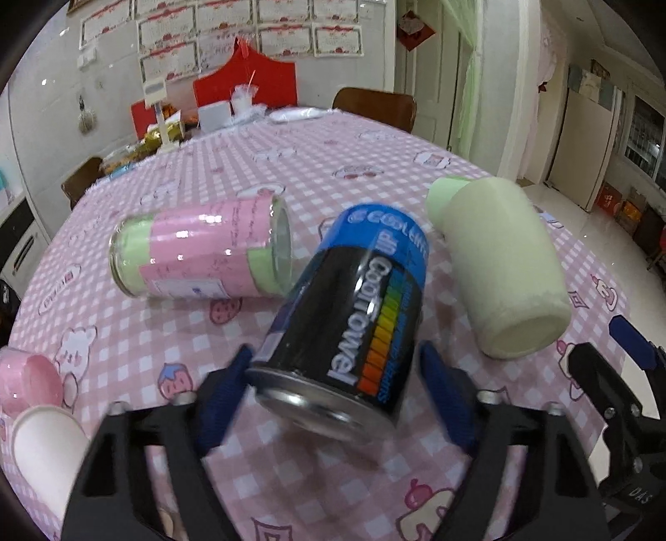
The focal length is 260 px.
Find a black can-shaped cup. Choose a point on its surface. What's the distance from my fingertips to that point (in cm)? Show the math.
Where the fingertips would meet: at (334, 345), depth: about 13.1 cm
Black can-shaped cup: at (354, 321), depth: about 8.6 cm
Forward = object depth - fingertip depth = 8.6 - 13.1 = -4.5 cm
Right of the fingertips: about 0.7 cm
Down from the fingertips: about -2.0 cm
Distance = sqrt(forward^2 + right^2 + down^2) = sqrt((-4.5)^2 + 0.7^2 + (-2.0)^2) = 5.0 cm
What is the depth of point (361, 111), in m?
0.757
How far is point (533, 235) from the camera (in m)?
0.113
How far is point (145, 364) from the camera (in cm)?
13.6
